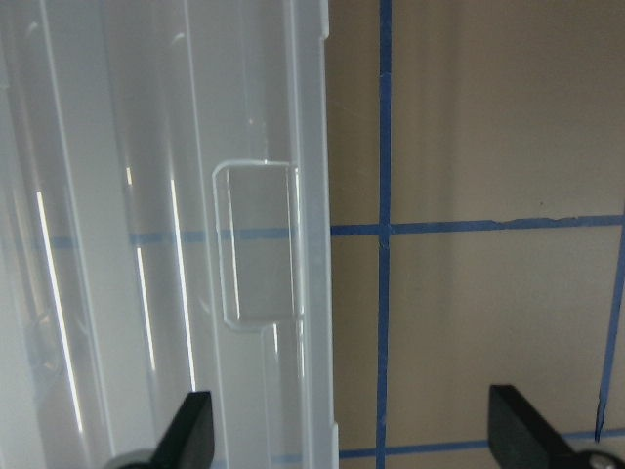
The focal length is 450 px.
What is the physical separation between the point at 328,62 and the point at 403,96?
73 mm

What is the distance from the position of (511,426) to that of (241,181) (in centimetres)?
32.3

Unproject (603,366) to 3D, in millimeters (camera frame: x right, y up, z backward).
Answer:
(305, -145, -481)

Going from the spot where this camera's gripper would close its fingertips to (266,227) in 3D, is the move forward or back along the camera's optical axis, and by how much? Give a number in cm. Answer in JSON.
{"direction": "forward", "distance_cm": 26.0}

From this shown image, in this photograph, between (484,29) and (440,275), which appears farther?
(440,275)

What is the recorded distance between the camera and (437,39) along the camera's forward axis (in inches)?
15.47

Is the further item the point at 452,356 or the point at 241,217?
the point at 452,356

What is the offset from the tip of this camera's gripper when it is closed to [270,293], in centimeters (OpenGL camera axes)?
(-5.7, 0.0, -27.4)

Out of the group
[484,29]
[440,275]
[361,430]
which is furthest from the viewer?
[361,430]

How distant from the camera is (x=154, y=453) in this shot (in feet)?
0.366

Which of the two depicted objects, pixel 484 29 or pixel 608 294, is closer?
pixel 484 29

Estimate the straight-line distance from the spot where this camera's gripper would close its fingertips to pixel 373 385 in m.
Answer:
0.325

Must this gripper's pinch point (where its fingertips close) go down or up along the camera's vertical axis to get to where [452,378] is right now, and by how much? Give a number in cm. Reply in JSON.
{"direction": "down", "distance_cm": 9.4}

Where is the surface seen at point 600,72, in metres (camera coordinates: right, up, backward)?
(0.257, 0.145, -0.410)

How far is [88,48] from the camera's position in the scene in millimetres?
373

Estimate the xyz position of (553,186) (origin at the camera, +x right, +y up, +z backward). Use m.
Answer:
(0.225, 0.043, -0.431)

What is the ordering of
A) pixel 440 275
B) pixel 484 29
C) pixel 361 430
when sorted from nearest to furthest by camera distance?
pixel 484 29
pixel 440 275
pixel 361 430

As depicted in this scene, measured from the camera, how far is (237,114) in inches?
15.57

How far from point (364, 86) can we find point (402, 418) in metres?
0.339

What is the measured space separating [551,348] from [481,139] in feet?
0.767

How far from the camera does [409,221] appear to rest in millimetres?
429

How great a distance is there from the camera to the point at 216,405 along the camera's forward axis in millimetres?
450

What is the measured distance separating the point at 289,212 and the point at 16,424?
1.021 ft

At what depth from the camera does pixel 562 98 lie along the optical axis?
41.2cm

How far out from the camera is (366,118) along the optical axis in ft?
1.327

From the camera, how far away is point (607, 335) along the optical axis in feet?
1.552

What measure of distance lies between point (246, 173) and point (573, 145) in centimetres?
30.7
